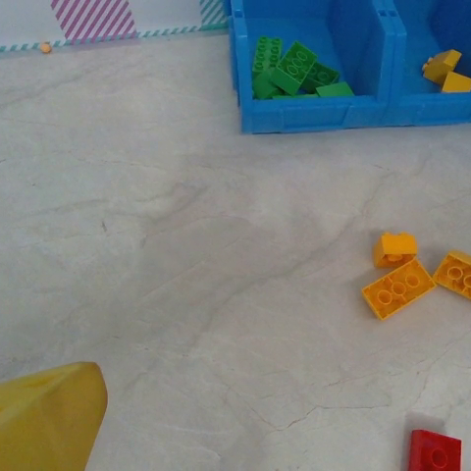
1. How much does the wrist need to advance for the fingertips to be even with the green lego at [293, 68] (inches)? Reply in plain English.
The axial distance from the jaws to the green lego at [293, 68] is 15.2 inches.
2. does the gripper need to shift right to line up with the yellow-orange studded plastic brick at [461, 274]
Yes.
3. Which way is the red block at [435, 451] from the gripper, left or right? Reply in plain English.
Measured against the claw, the red block at [435, 451] lies right.
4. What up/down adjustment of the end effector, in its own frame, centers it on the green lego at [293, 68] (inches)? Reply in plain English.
The up/down move of the end effector in its own frame that lines it up with the green lego at [293, 68] is 2.1 inches up.
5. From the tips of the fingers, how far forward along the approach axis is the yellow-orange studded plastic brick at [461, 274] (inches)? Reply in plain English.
The forward offset of the yellow-orange studded plastic brick at [461, 274] from the gripper's fingertips along the approach axis is 9.1 inches.
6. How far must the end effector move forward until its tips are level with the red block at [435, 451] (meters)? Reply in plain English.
To be level with the red block at [435, 451], the gripper must still advance 0.116 meters.
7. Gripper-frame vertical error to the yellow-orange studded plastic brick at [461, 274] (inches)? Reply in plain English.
For the arm to point straight at the yellow-orange studded plastic brick at [461, 274], its up/down shift in the end effector's frame is 4.4 inches down.
